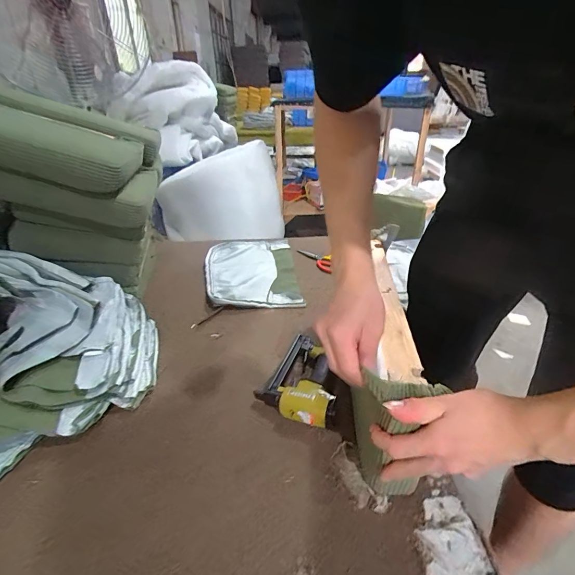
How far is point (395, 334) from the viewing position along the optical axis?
0.420m

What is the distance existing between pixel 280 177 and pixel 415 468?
5.509 feet

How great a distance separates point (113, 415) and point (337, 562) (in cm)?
39.4

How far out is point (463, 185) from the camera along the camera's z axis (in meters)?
0.493

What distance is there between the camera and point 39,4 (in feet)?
4.437

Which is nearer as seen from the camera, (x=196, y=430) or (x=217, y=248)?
(x=196, y=430)

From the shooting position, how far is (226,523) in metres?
0.424

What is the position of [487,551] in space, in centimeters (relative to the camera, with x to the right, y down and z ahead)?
(23.7, 31.3, 39.8)

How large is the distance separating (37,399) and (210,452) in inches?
10.92

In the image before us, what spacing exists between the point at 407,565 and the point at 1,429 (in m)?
0.564

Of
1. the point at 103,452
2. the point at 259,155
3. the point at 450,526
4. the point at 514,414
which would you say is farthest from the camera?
the point at 259,155

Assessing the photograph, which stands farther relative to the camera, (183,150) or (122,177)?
(183,150)

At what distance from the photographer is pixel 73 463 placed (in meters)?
0.480

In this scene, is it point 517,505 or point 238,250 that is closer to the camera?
point 517,505

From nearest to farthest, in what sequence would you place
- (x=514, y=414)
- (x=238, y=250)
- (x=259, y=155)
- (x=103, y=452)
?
(x=514, y=414)
(x=103, y=452)
(x=238, y=250)
(x=259, y=155)

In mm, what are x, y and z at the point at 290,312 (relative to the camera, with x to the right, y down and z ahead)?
(8, 59, 812)

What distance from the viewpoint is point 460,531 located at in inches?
16.23

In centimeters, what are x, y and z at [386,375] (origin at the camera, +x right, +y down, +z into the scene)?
(10.8, 9.6, 36.8)

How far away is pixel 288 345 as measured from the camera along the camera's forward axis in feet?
2.325

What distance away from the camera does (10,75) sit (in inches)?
52.73

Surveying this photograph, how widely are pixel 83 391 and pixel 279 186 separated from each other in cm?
149.0

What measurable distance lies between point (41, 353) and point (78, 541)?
0.282 m

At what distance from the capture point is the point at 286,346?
0.708 meters
